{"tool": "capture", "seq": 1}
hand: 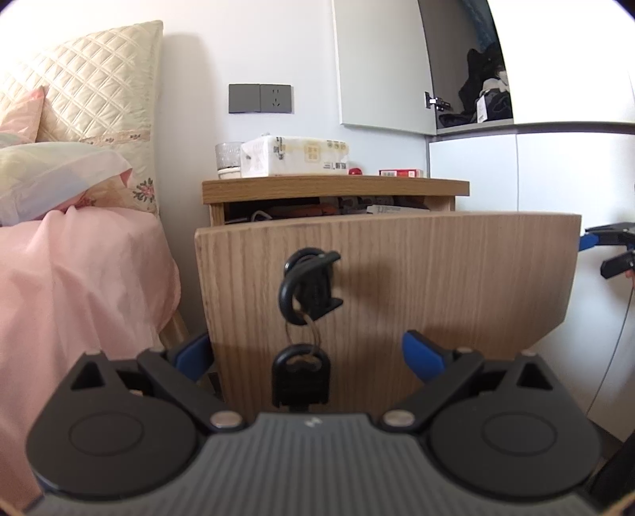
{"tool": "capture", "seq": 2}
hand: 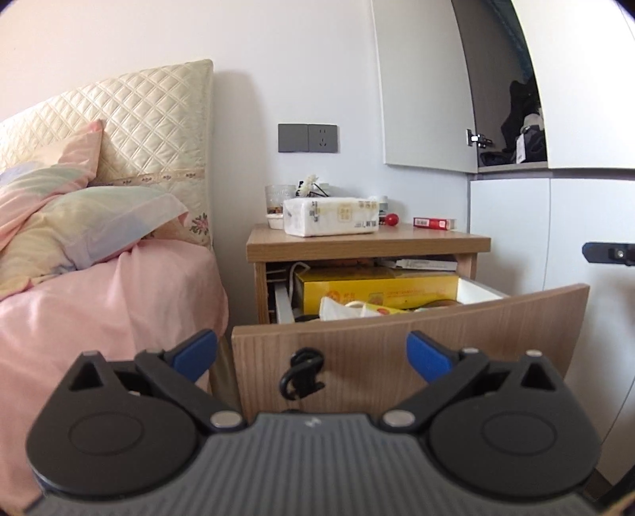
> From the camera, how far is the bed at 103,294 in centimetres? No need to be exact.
23 centimetres
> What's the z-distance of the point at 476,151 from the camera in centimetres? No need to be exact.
82 centimetres
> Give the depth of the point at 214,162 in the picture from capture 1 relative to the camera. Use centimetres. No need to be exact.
67 centimetres
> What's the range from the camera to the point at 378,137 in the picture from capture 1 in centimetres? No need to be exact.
80 centimetres
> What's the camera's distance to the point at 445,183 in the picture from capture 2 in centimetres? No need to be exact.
86 centimetres
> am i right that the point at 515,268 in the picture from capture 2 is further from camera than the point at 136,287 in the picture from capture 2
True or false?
true
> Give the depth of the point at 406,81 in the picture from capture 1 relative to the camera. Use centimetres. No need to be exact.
76 centimetres
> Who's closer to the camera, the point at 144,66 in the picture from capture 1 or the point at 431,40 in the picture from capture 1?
the point at 144,66 in the picture from capture 1
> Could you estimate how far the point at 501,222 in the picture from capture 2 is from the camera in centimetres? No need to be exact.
73 centimetres
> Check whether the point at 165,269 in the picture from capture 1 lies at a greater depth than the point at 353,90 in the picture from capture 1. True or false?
false
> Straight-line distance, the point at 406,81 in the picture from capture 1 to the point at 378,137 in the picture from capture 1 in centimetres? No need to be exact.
22 centimetres
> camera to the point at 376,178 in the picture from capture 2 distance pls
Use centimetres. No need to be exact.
82 centimetres
